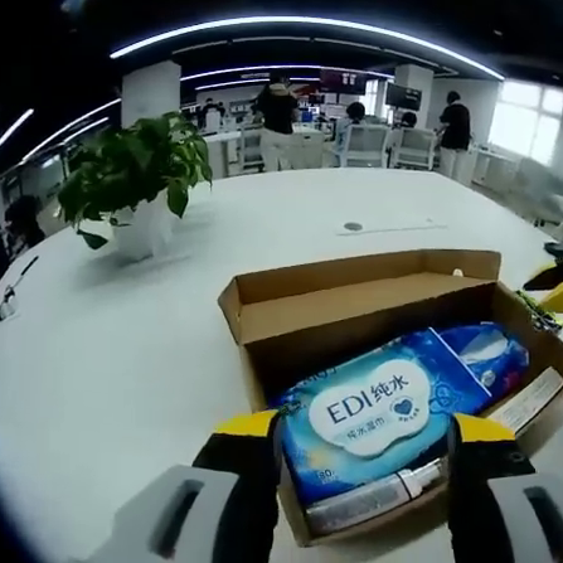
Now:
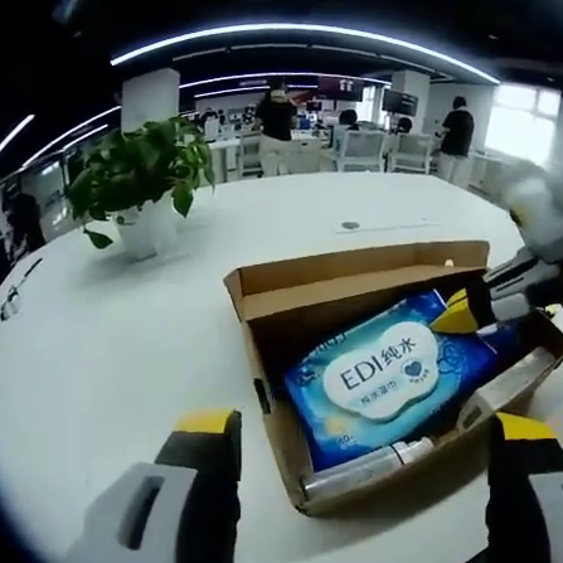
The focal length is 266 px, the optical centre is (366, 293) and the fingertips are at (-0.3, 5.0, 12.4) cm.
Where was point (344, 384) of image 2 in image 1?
[330, 418]
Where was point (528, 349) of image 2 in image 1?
[537, 372]
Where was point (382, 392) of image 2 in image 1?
[369, 428]
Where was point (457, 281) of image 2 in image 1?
[462, 303]
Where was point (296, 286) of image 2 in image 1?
[297, 295]
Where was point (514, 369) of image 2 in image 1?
[522, 395]
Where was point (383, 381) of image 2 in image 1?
[371, 417]
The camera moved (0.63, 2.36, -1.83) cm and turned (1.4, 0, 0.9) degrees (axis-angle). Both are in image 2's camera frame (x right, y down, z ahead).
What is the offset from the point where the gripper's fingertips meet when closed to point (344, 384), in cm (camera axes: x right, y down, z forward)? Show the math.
In image 1: (330, 418)
Lens distortion: too large to triangulate
Depth by eye ≈ 21.7 cm
Right of the camera ≈ -1.9 cm
Down from the camera ≈ 7.8 cm
From the fingertips = (right, down, depth) − fingertips = (-1.9, 7.8, 21.7) − (-0.3, 5.0, 12.4) = (-1.6, 2.8, 9.3) cm
Between the fingers? no
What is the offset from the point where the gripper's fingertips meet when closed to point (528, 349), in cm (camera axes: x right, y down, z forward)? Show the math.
In image 1: (537, 372)
Lens distortion: too large to triangulate
Depth by eye ≈ 26.7 cm
Right of the camera ≈ 19.1 cm
Down from the camera ≈ 6.6 cm
From the fingertips = (right, down, depth) − fingertips = (19.1, 6.6, 26.7) − (-0.3, 5.0, 12.4) = (19.4, 1.6, 14.3) cm
Between the fingers? no
